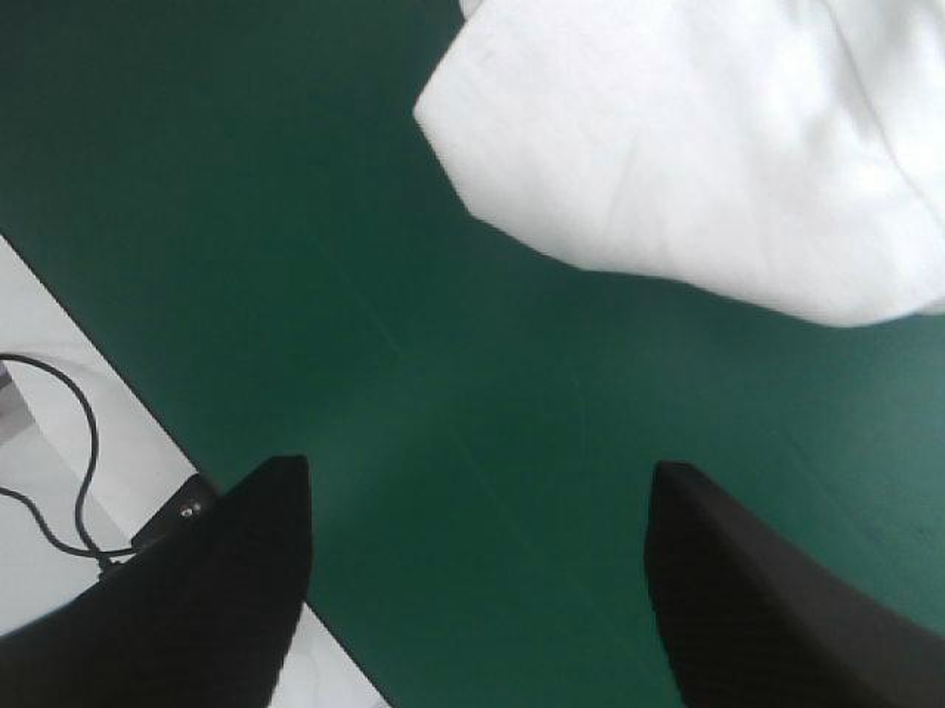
With 7 centimetres more along my pointing direction, would I still be short of the T-shirt at (696, 149)?
Answer: No
How far does the teal-green cover at (442, 338) sit to either side of the jaws? Reply in plain English.
Answer: 1.0 centimetres left to line up with the teal-green cover at (442, 338).
From the camera, how far is the teal-green cover at (442, 338)? Reply in plain English.
Answer: It's roughly 20.1 centimetres from the lens.
